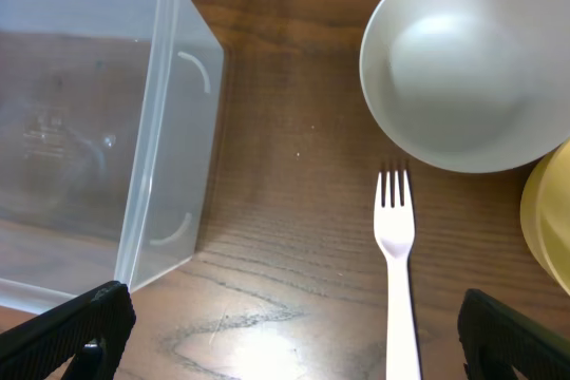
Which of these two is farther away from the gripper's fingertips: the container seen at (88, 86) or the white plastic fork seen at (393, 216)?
the container
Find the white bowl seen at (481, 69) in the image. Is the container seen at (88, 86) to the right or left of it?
left
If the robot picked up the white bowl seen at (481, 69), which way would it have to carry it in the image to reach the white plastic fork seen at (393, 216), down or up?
down
